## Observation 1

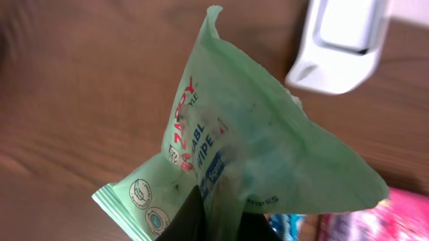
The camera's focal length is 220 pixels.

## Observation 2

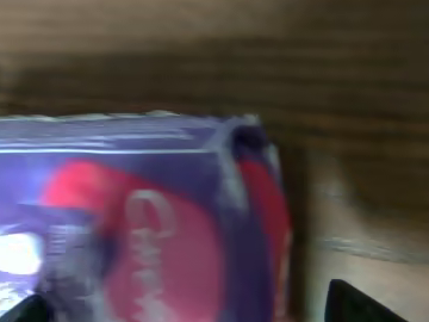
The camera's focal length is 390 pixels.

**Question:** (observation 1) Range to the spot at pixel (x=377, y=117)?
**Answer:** ~29.5 centimetres

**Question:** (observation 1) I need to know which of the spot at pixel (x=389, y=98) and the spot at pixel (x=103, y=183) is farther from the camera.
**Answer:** The spot at pixel (x=389, y=98)

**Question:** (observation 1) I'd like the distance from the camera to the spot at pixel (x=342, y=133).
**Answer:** ~28.4 centimetres

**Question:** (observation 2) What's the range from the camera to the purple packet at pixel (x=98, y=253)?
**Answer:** ~8.5 centimetres

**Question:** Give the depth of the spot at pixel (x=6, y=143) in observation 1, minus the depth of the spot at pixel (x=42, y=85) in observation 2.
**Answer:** 8.9 centimetres

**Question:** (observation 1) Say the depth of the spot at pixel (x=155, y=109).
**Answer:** ~26.5 centimetres

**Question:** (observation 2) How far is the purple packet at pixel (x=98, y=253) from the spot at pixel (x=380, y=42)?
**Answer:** ~9.4 centimetres

